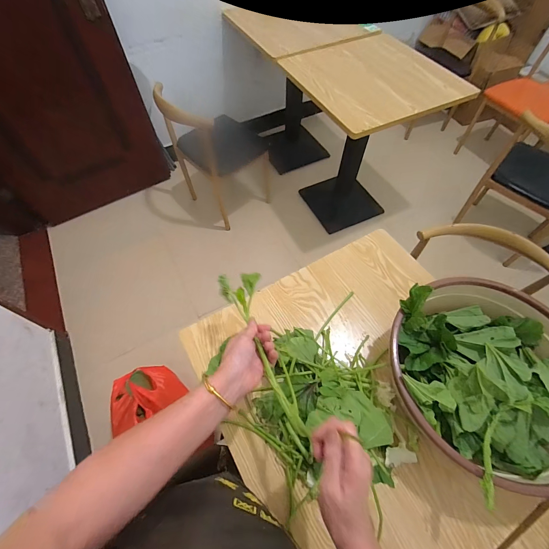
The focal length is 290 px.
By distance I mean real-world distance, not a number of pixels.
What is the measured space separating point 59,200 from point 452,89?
6.188 feet

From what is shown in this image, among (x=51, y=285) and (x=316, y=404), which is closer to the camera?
(x=316, y=404)

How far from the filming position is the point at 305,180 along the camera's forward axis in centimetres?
180.1

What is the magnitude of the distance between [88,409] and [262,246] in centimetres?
120.9

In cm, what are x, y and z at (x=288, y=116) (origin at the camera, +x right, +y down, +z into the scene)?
(8.9, -99.8, 183.6)

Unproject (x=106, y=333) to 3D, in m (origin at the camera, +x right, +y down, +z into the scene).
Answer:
(-0.873, 0.304, 1.504)

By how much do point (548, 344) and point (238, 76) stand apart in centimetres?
189.2

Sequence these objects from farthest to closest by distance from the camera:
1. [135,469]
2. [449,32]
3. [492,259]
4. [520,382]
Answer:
[449,32] > [492,259] > [520,382] > [135,469]

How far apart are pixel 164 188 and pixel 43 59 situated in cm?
74.4

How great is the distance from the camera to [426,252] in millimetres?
1897

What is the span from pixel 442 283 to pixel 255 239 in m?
1.237

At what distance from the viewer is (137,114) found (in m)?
1.507

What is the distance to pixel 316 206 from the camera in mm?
1718

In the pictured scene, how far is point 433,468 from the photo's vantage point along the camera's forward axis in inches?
19.85

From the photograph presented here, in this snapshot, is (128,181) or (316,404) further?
(128,181)

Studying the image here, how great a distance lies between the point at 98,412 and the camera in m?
1.431

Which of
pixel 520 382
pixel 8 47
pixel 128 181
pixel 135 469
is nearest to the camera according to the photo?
pixel 135 469

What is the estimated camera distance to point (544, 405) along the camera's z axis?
0.421m

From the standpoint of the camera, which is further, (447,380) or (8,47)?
(8,47)

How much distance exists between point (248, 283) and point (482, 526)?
54.0 centimetres

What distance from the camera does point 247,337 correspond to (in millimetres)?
431

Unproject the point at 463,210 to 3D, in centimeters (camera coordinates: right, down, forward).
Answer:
(96.5, -32.8, 148.0)

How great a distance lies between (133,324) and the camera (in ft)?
5.077
